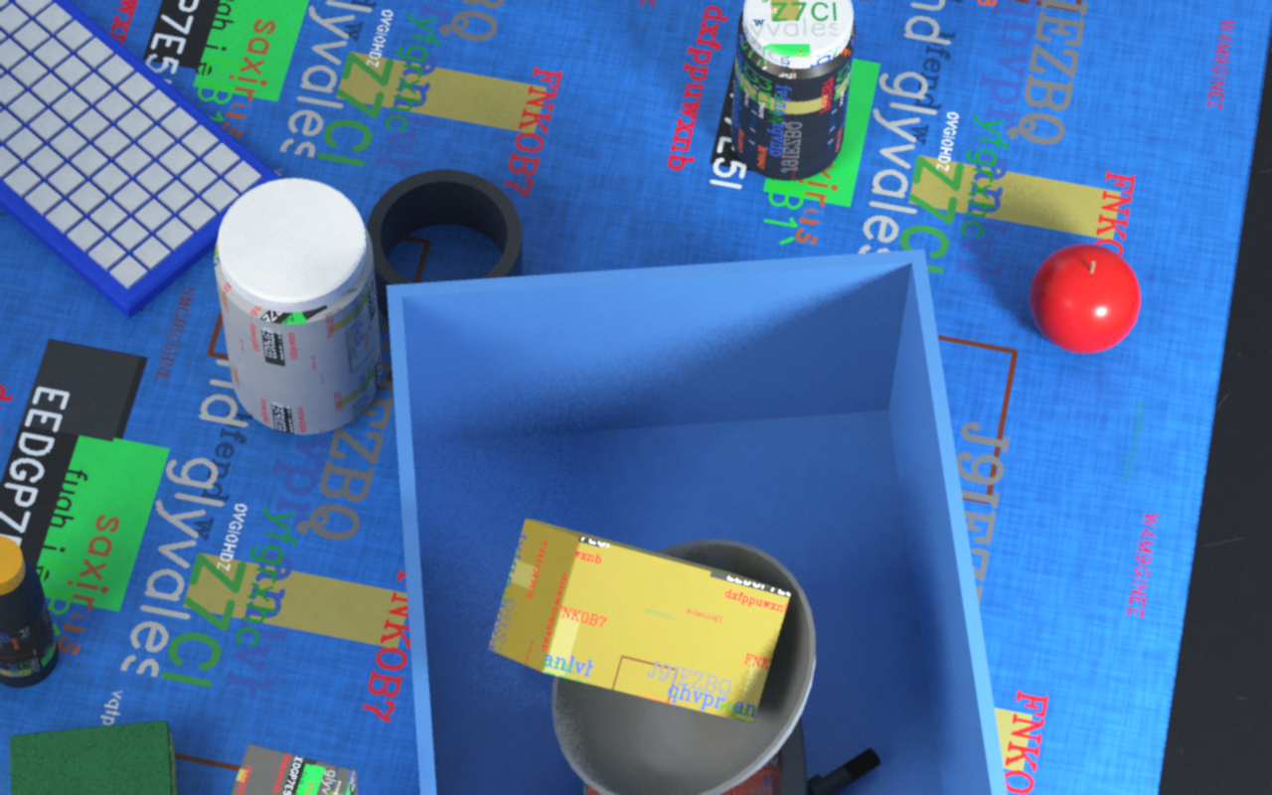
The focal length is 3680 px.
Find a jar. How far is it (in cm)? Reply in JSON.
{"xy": [298, 306], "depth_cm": 205.7}
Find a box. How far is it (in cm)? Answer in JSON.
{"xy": [638, 621], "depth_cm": 190.5}
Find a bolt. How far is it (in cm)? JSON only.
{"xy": [844, 774], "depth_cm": 206.1}
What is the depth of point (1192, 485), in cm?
217.7
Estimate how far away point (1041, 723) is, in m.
2.098
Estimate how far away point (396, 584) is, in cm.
213.5
